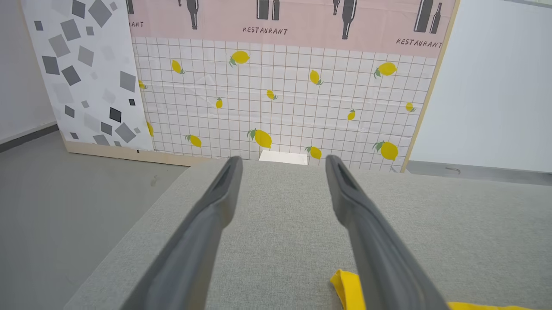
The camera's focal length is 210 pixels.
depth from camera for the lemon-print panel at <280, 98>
About 90.1 cm.

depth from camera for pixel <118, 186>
About 92.8 cm.

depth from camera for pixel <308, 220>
About 31.7 cm.

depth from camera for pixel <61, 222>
About 73.1 cm.

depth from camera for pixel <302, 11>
About 75.8 cm.

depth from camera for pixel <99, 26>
About 82.0 cm.

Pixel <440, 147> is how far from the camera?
105.6 cm, roughly.

